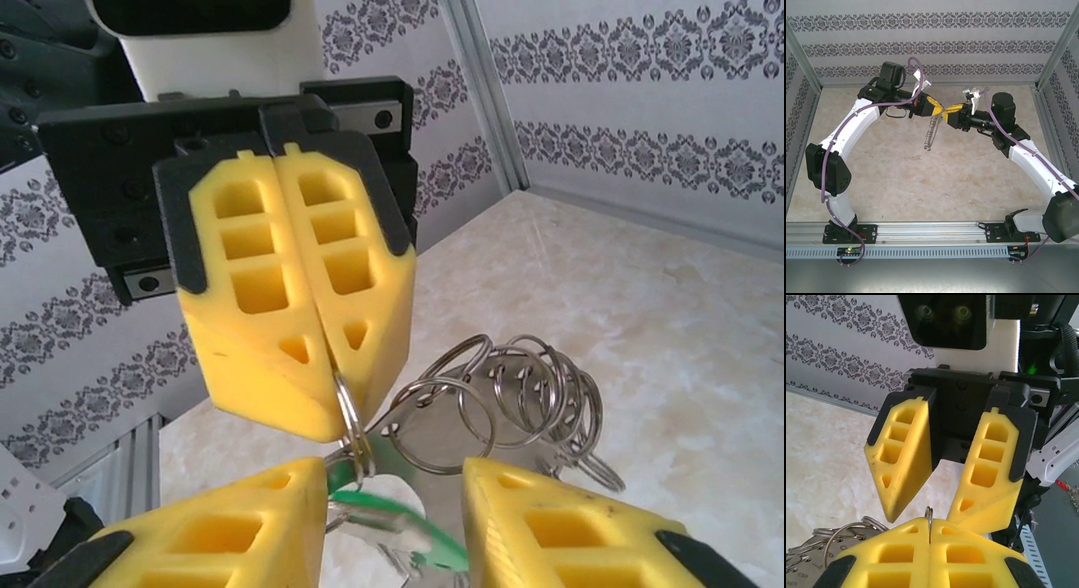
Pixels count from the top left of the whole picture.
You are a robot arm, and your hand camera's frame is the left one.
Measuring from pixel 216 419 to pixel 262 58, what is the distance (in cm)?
64.2

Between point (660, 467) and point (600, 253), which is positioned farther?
point (600, 253)

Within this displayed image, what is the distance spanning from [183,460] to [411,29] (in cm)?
70.2

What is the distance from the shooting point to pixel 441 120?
0.795m

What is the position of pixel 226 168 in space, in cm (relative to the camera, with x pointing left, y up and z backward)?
(3.8, 3.0, -11.1)

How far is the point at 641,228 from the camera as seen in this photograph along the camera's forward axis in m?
0.619

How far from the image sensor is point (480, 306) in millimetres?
639

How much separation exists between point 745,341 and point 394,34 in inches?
23.80

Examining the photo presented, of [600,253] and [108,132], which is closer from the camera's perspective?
[108,132]

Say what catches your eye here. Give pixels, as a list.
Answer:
- keyring (527, 387)
- keys (411, 518)

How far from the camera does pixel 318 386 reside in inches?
3.58

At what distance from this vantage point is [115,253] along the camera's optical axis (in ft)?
0.459

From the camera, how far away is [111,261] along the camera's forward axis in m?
0.141

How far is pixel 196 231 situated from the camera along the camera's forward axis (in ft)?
0.333

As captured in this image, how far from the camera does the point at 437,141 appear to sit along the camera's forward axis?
807 millimetres

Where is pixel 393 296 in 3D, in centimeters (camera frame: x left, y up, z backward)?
(0.0, 0.0, -10.3)

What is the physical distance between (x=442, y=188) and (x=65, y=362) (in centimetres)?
64.6

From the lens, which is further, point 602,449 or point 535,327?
point 535,327
